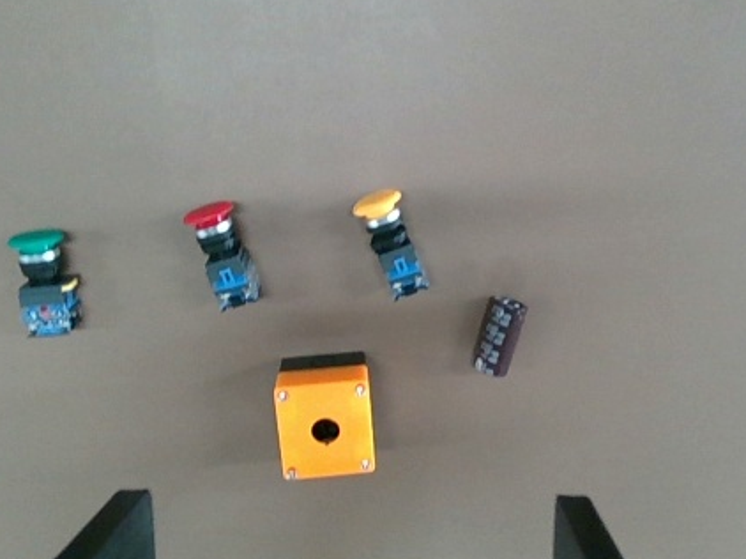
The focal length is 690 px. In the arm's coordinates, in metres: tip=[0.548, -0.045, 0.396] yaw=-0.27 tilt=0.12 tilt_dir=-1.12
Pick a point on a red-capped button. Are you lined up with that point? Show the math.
Red-capped button: pixel (207, 216)
Where the gripper would land: (346, 234)
Gap right in the picture ≈ -0.102 m
Gap up in the picture ≈ 0.021 m
Picture right, in the arm's axes = (cos(yaw), sin(yaw)) = (cos(-0.27), sin(-0.27)) = (0.964, -0.267)
Picture up, in the arm's axes = (-sin(yaw), cos(yaw)) = (0.267, 0.964)
Move = gap right × picture right + gap up × picture up = -0.102 × (0.964, -0.267) + 0.021 × (0.267, 0.964) = (-0.093, 0.047) m
Target = tip + move = (0.548, -0.045) + (-0.093, 0.047) = (0.455, 0.002) m
Length of the move = √((-0.093)² + 0.047²) = 0.104 m
Lined up (within 0.02 m)? 0.104 ≥ 0.02, so no
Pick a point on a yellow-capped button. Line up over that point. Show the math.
Yellow-capped button: pixel (375, 206)
Where the gripper would land: (346, 234)
Gap right in the picture ≈ 0.022 m
Gap up in the picture ≈ 0.027 m
Picture right, in the arm's axes = (cos(yaw), sin(yaw)) = (cos(-0.27), sin(-0.27)) = (0.964, -0.267)
Picture up, in the arm's axes = (-sin(yaw), cos(yaw)) = (0.267, 0.964)
Move = gap right × picture right + gap up × picture up = 0.022 × (0.964, -0.267) + 0.027 × (0.267, 0.964) = (0.028, 0.020) m
Target = tip + move = (0.548, -0.045) + (0.028, 0.020) = (0.576, -0.025) m
Length of the move = √(0.028² + 0.020²) = 0.034 m
Already lined up (within 0.02 m)? 0.034 ≥ 0.02, so no
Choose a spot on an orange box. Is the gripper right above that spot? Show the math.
Orange box: pixel (320, 397)
Where the gripper would land: (346, 234)
Gap right in the picture ≈ -0.023 m
Gap up in the picture ≈ -0.115 m
Picture right, in the arm's axes = (cos(yaw), sin(yaw)) = (cos(-0.27), sin(-0.27)) = (0.964, -0.267)
Picture up, in the arm's axes = (-sin(yaw), cos(yaw)) = (0.267, 0.964)
Move = gap right × picture right + gap up × picture up = -0.023 × (0.964, -0.267) + (-0.115) × (0.267, 0.964) = (-0.053, -0.105) m
Target = tip + move = (0.548, -0.045) + (-0.053, -0.105) = (0.495, -0.150) m
Length of the move = √((-0.053)² + (-0.105)²) = 0.118 m
Lined up (within 0.02 m)? 0.118 ≥ 0.02, so no
